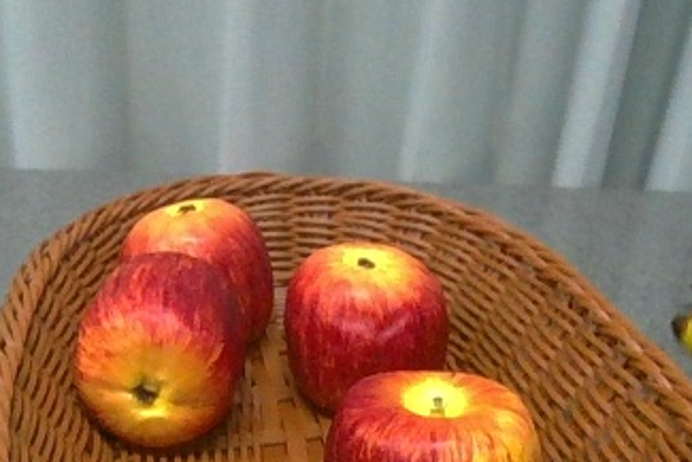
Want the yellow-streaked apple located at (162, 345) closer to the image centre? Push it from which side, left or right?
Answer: Left
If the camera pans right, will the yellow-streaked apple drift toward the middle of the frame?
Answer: No
